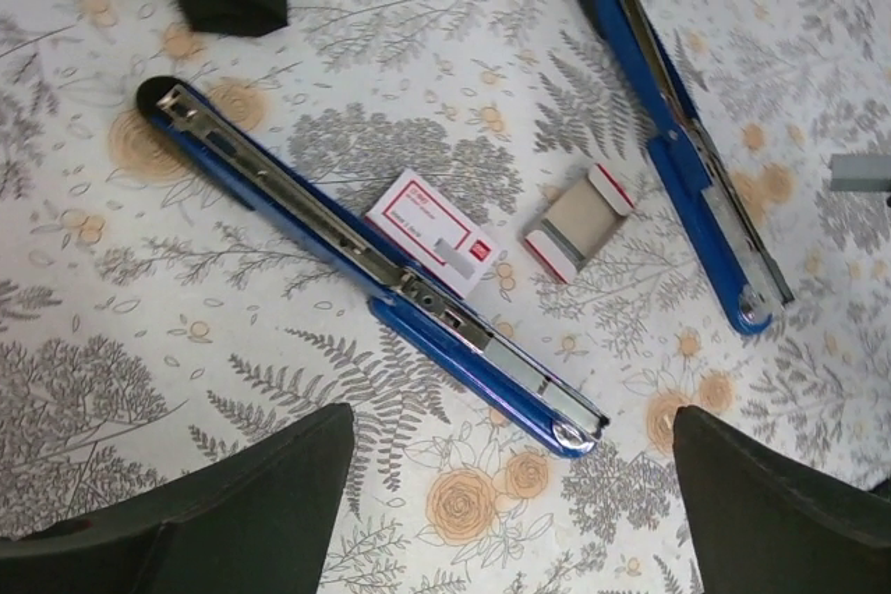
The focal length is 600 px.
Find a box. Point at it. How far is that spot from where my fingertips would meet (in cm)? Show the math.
Where the fingertips would meet: at (514, 416), depth: about 14.9 cm
Box: at (414, 215), depth: about 32.1 cm
Forward = object depth - fingertip depth = 32.1 - 14.9 = 17.2 cm
Right of the fingertips: about -5.6 cm
Down from the fingertips: about -8.6 cm
Straight-line distance = sqrt(forward^2 + right^2 + down^2) = sqrt(17.2^2 + (-5.6)^2 + (-8.6)^2) = 20.0 cm
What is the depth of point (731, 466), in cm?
11.0
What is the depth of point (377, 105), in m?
0.33
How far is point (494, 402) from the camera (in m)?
0.33
